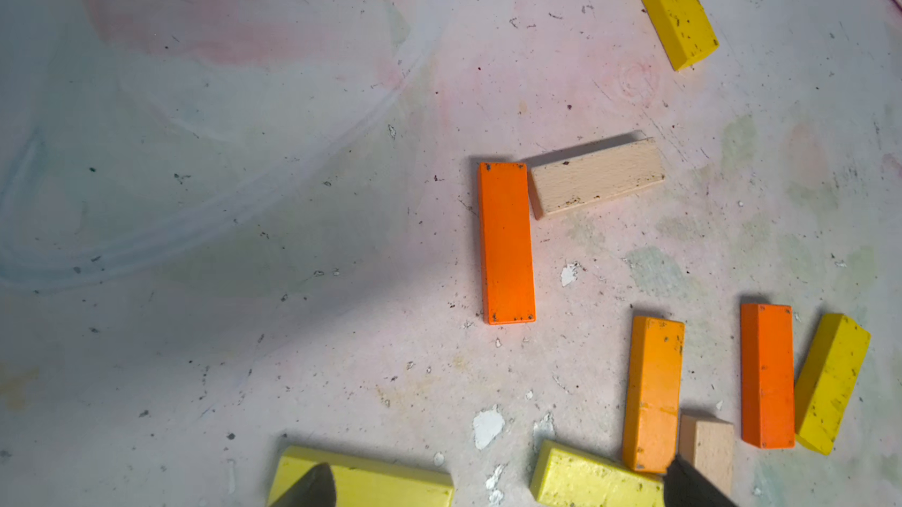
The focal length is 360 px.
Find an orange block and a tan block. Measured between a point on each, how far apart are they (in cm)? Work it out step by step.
Orange block: at (506, 243), depth ≈ 20.8 cm
Tan block: at (597, 176), depth ≈ 22.3 cm
Offset in the image plane ≈ 6.9 cm
Depth offset = 22.3 - 20.8 = 1.5 cm
Distance = sqrt(offset in the image plane^2 + depth offset^2) = sqrt(6.9^2 + 1.5^2) = 7.1 cm
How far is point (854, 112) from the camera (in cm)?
29.1
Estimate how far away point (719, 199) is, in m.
0.257
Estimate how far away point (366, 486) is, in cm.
18.4
